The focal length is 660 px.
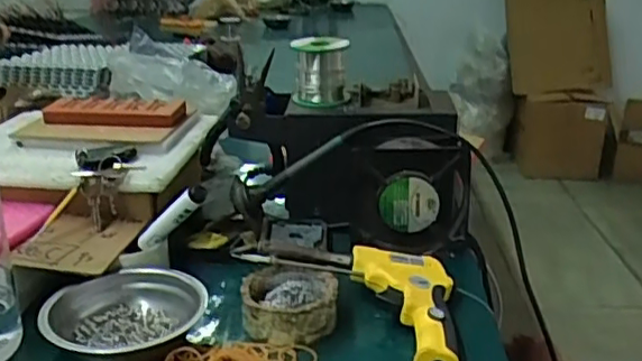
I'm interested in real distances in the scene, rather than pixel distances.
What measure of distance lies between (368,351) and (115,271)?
0.795 feet

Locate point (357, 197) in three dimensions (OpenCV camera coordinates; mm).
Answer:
(39, 19, 710)

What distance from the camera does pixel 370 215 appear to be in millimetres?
729

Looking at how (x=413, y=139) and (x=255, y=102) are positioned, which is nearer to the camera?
(x=413, y=139)

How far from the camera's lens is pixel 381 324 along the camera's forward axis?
0.580 meters

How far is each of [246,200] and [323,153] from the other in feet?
0.330

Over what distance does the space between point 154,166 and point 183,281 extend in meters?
0.165

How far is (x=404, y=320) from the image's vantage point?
56.5 cm

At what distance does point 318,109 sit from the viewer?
0.749 m

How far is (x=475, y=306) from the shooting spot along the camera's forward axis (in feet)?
2.033

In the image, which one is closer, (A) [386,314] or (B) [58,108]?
(A) [386,314]

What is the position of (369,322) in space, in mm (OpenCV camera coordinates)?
(43, 125, 584)

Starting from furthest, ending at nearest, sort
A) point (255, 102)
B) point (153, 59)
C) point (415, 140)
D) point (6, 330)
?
point (153, 59) > point (255, 102) > point (415, 140) > point (6, 330)

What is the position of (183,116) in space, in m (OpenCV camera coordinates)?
(-0.168, -0.079, 0.811)

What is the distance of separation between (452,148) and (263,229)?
0.232 meters

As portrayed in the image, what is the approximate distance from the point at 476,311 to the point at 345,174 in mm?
186

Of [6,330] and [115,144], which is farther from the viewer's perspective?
[115,144]

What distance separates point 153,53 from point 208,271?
406 mm

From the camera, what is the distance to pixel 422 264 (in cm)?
62.1

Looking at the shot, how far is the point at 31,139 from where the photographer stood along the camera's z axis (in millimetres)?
766

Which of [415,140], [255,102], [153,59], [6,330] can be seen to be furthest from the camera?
[153,59]

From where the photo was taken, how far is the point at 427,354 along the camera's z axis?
1.627 feet

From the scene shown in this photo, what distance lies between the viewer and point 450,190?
683 millimetres
